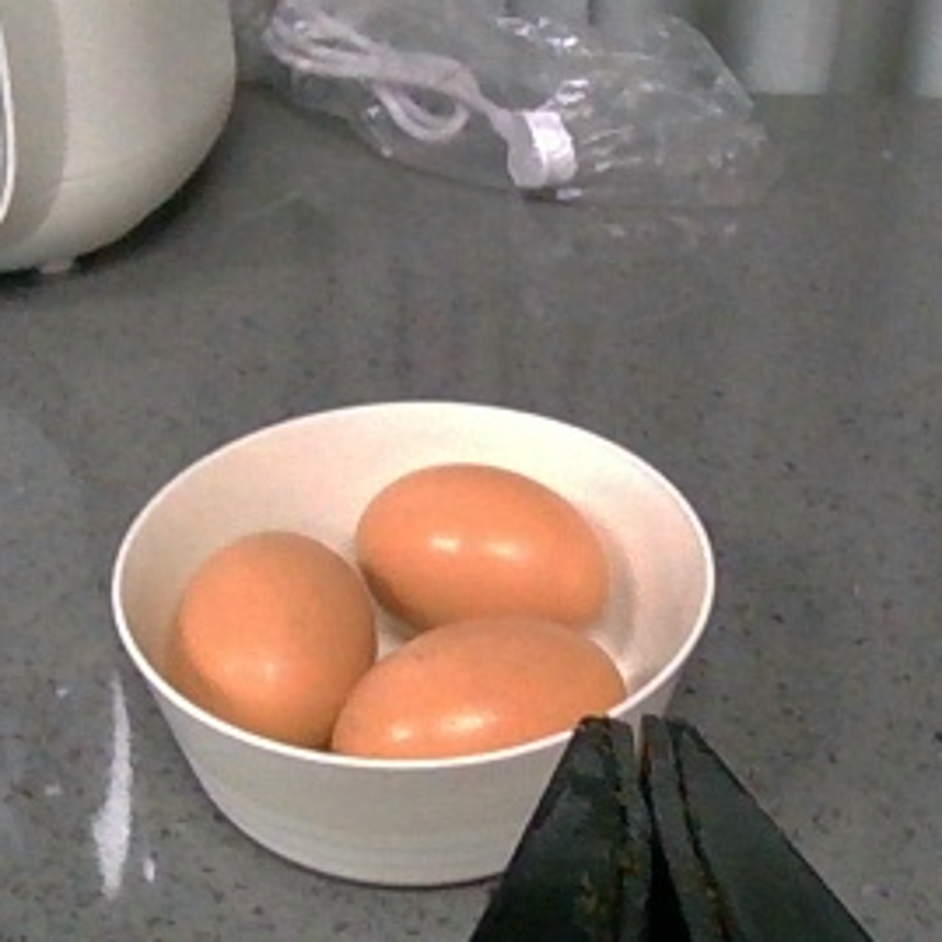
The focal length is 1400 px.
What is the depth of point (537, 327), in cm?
47.5
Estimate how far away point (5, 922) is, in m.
0.26
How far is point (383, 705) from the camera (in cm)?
25.2
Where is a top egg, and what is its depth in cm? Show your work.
Pixel: (463, 541)
Edge pixels: (358, 548), (600, 542)
Apparent size = sqrt((600 - 358)**2 + (548 - 542)**2) = 242 px
Physical size ~ 5.3 cm
Distance from the camera = focal length * physical size / apparent size = 1400 * 5.3 / 242 = 30.7 cm
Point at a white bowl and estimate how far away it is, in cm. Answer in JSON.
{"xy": [369, 821], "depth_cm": 24.3}
